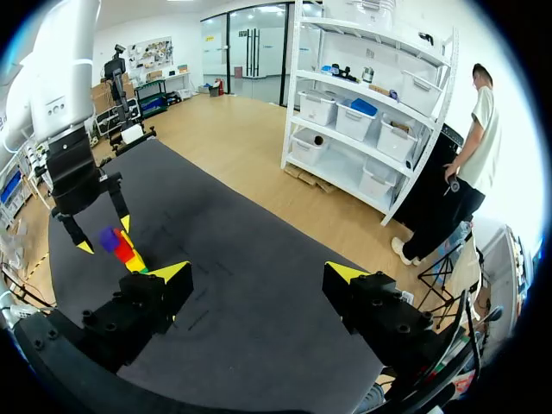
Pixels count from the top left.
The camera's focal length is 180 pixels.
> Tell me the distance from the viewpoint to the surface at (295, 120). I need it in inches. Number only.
54.0
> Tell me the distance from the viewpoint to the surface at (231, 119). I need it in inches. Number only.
100.9
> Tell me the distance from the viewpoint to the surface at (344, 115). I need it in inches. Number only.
42.9
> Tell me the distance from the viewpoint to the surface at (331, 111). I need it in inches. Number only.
46.7
